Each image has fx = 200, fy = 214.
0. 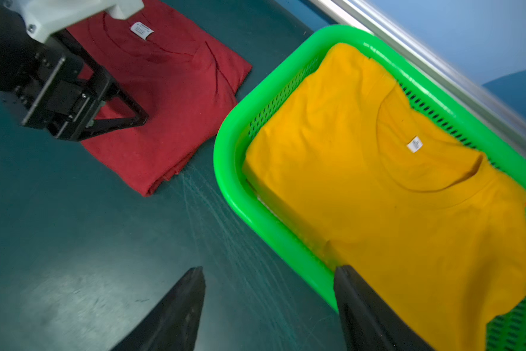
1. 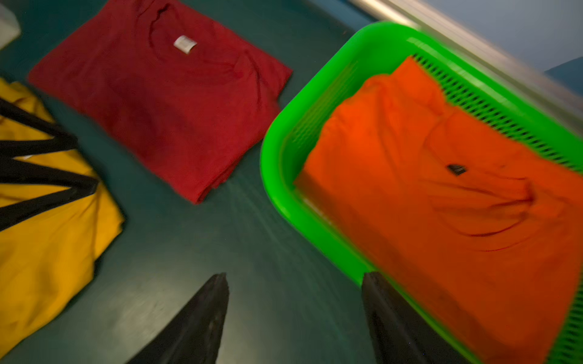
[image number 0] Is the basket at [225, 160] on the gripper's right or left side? My answer: left.
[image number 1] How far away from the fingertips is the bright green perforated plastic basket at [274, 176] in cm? The fingertips are 11.2 centimetres from the bright green perforated plastic basket at [274, 176].
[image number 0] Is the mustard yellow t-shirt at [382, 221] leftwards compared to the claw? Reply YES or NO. NO
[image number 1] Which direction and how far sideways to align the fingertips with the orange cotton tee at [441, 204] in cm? About 19.1 centimetres to the right.
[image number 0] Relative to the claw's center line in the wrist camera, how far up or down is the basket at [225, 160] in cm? That's 1.3 centimetres up, gripper frame.
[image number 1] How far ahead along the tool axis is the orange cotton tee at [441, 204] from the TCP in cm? 15.6 centimetres ahead.
